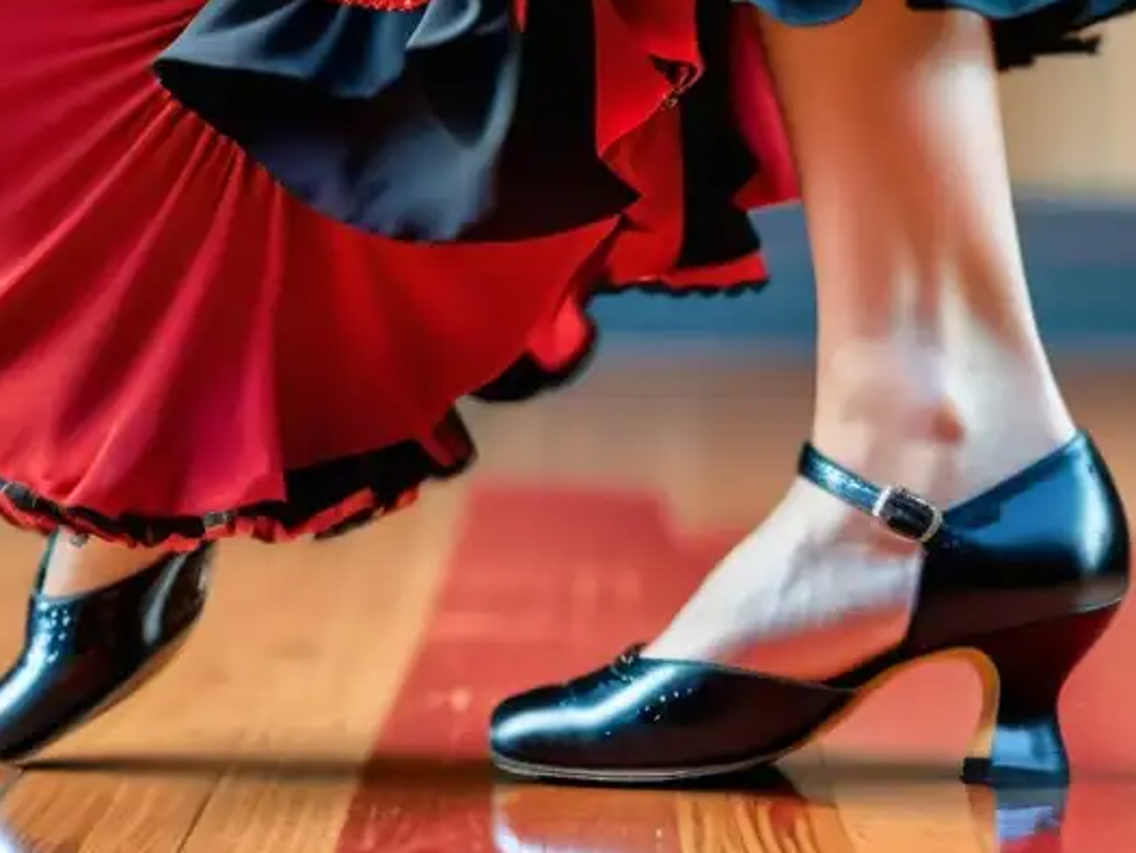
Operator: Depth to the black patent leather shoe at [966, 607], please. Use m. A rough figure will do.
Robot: 1.4 m
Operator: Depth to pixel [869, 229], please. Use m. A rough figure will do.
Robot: 1.4 m
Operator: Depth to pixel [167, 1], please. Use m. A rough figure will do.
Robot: 1.4 m
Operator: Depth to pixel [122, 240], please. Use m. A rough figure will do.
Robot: 1.4 m
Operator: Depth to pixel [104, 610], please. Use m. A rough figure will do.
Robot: 1.5 m
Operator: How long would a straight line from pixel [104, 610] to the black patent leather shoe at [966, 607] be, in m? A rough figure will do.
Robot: 0.3 m
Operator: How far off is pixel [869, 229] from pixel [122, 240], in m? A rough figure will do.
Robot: 0.3 m
